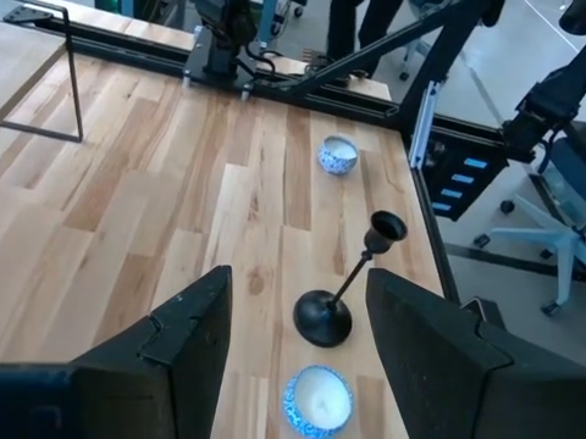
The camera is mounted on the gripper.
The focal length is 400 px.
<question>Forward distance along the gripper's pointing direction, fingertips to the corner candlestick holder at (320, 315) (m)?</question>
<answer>About 0.28 metres</answer>
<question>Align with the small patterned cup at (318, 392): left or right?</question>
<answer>Right</answer>
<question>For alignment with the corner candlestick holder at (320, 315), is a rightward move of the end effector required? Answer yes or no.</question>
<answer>Yes</answer>
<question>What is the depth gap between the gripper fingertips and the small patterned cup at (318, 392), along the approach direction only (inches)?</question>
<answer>About 8 inches</answer>
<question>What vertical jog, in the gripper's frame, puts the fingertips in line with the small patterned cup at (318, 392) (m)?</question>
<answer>0.22 metres down</answer>
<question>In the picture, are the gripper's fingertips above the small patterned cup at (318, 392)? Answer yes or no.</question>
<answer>Yes</answer>
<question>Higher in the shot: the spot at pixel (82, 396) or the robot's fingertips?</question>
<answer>The robot's fingertips</answer>
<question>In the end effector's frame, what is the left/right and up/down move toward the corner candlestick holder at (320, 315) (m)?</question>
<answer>0.05 metres to the right; 0.19 metres down</answer>
